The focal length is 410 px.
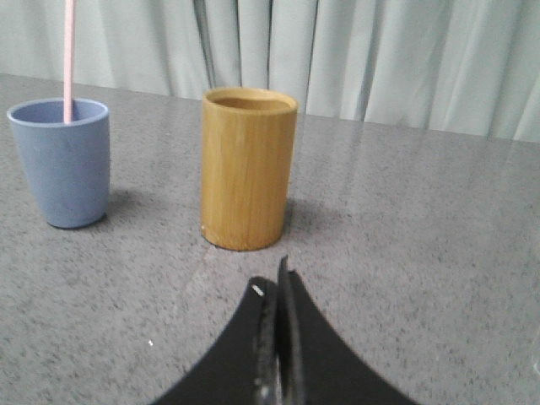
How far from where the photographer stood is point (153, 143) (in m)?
0.594

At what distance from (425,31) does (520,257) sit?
1.407 ft

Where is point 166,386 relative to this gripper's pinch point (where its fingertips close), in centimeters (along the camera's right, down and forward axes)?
(-6.3, 8.2, 13.1)

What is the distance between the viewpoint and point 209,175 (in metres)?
0.350

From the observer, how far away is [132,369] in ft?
0.839

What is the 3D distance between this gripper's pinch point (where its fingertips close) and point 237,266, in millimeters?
239

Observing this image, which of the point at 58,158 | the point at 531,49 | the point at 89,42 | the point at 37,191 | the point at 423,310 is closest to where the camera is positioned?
the point at 423,310

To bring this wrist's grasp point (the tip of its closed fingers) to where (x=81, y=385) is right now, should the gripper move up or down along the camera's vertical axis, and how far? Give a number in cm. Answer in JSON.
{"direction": "down", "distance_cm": 8.0}

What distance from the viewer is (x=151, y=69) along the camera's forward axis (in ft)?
2.615

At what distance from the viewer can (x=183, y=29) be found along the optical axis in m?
0.742

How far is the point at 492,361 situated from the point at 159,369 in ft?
0.715

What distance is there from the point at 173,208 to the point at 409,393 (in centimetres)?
27.7

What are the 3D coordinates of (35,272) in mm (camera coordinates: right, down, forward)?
(-183, 62, 330)

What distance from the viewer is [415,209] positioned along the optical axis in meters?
0.469

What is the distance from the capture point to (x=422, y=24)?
67.4 cm

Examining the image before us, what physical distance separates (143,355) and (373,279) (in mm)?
190

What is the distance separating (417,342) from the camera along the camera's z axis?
291 millimetres

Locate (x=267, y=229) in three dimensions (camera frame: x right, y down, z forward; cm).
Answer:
(0.0, 3.2, 37.0)

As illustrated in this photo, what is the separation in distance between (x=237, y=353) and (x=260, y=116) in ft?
0.839

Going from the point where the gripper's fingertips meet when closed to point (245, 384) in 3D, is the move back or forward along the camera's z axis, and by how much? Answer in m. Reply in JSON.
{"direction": "back", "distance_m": 0.050}

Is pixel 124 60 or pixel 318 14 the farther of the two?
pixel 124 60

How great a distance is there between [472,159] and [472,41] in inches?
7.49

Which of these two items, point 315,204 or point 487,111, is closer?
point 315,204

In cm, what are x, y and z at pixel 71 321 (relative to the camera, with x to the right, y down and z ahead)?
(-13.4, 8.8, 28.7)

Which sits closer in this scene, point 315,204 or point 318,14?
point 315,204

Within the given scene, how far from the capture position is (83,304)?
0.302 metres

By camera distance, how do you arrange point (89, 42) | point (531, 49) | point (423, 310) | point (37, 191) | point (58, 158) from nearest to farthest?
1. point (423, 310)
2. point (58, 158)
3. point (37, 191)
4. point (531, 49)
5. point (89, 42)
